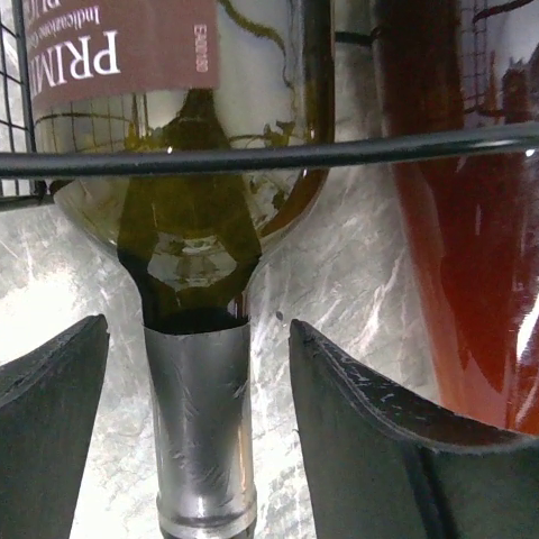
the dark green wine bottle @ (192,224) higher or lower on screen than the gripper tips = Higher.
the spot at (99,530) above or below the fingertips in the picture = Below.
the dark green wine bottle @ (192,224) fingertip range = 5.2 centimeters.
